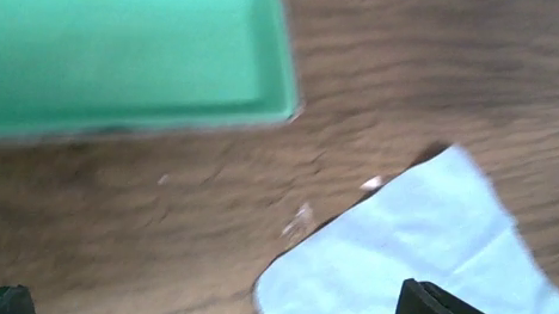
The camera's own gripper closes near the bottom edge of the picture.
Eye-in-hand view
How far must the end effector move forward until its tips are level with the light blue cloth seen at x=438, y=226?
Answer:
Roughly 0.105 metres
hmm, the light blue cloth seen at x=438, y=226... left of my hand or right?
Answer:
Right
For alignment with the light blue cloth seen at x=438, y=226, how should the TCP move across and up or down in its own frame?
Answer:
0.102 metres to the right / 0.053 metres down
